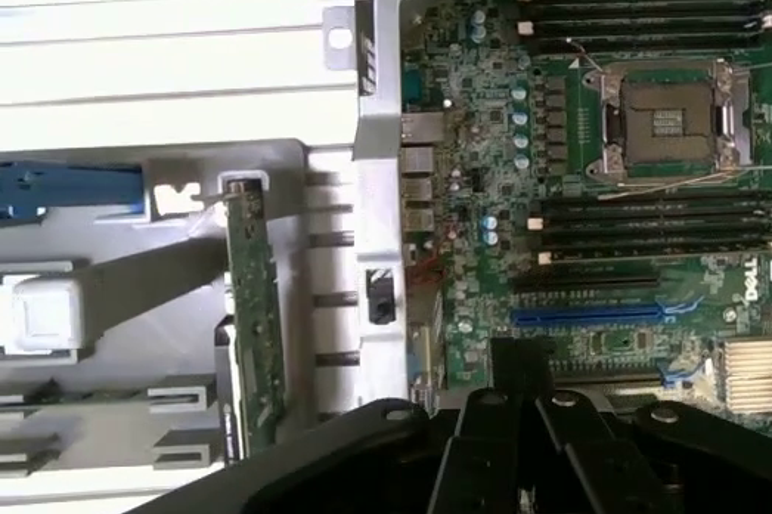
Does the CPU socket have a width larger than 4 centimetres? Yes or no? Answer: yes
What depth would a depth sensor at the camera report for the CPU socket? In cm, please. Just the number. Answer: 35.5
